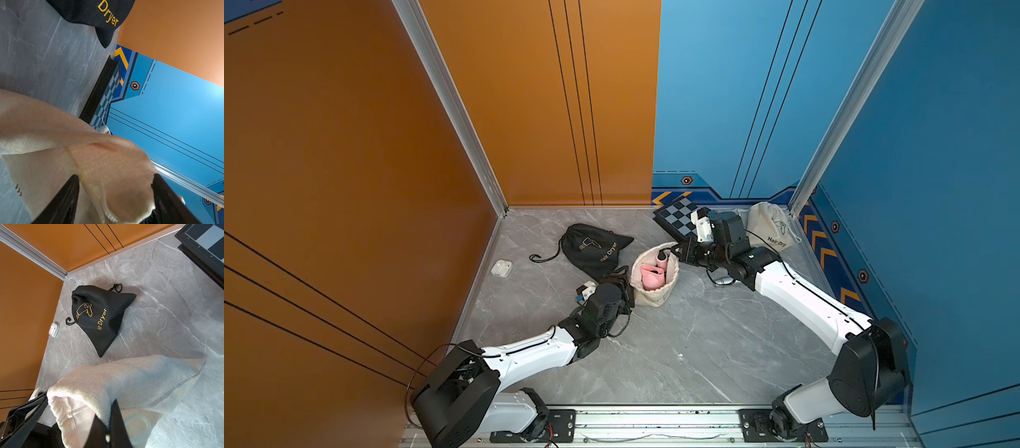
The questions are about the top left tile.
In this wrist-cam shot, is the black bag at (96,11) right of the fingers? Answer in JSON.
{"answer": false}

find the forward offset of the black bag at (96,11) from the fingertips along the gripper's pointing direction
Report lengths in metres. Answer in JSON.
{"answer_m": 0.146}

